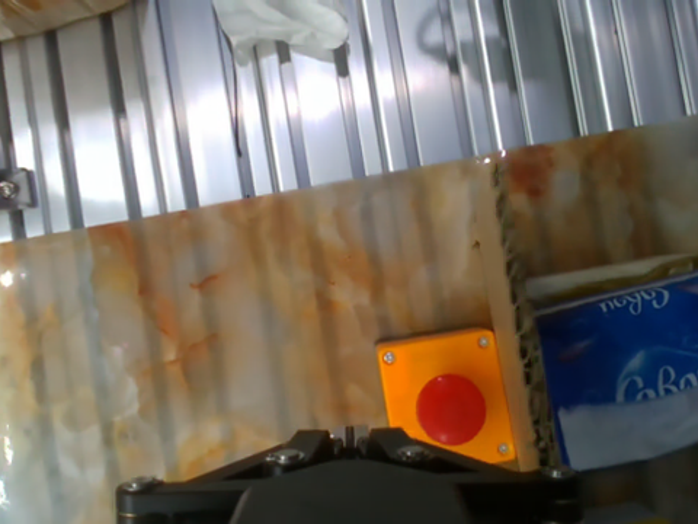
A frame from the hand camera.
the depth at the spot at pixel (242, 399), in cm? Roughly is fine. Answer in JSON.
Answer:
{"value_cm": 46}
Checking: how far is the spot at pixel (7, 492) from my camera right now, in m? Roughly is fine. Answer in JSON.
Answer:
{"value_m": 0.45}
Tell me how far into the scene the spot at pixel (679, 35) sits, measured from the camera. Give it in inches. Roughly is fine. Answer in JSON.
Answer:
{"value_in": 19}
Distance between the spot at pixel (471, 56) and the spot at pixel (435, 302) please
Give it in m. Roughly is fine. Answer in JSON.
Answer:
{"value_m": 0.18}
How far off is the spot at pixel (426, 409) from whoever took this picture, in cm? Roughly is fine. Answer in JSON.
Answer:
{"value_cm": 38}
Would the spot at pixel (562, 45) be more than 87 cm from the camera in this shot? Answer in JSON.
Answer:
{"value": false}
